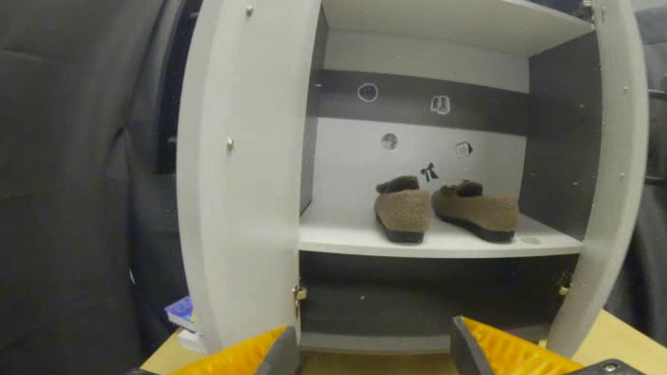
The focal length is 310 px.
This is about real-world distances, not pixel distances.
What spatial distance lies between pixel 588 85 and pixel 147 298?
1.444 m

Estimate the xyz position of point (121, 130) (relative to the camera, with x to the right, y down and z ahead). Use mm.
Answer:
(-686, -192, 794)

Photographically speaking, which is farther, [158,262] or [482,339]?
[158,262]

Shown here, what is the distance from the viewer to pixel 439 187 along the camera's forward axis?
2.298 ft

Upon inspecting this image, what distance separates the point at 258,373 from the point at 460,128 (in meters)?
0.693

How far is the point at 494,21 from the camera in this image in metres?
0.455

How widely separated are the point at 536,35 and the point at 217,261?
0.704 metres

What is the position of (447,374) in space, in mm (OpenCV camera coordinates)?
(211, 425, 468)

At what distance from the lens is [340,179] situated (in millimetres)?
714

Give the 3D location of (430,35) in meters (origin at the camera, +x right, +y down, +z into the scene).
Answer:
(0.213, -0.394, 0.590)

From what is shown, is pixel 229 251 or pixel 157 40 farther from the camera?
pixel 157 40

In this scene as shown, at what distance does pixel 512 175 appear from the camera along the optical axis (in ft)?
2.224

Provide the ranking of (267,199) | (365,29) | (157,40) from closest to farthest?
(267,199) → (365,29) → (157,40)

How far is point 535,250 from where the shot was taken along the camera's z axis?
1.361ft

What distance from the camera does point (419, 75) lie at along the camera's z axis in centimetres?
63.8

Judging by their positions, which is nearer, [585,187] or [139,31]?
[585,187]

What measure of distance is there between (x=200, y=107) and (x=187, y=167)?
37 millimetres

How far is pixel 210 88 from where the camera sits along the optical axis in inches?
5.99

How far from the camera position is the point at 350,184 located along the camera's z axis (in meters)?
0.716

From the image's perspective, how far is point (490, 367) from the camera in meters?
0.092

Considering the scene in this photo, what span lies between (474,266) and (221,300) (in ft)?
2.097

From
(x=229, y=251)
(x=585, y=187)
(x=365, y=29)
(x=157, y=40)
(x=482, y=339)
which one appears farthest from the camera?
(x=157, y=40)

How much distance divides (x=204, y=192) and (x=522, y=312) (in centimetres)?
64.5
